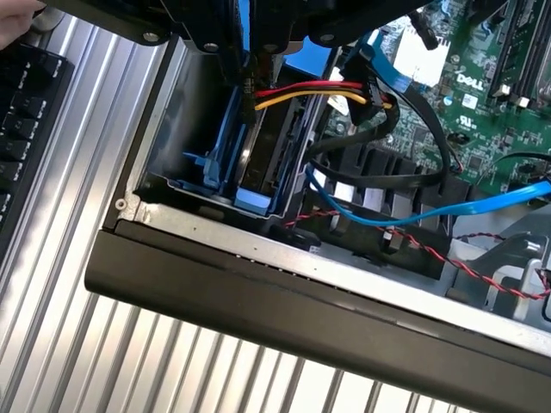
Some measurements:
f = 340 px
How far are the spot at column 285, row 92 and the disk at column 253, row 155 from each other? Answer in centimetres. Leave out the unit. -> 3.5
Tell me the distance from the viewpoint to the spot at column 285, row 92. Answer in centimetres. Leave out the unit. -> 15.0
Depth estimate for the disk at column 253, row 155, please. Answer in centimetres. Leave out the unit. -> 16.9
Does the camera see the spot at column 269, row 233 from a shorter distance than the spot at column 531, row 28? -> Yep
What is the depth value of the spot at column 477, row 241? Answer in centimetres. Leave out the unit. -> 24.6
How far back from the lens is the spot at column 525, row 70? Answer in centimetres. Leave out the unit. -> 31.0
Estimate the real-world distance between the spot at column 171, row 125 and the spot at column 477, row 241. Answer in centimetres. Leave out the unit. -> 22.5
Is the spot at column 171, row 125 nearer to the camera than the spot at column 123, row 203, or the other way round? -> spot at column 123, row 203
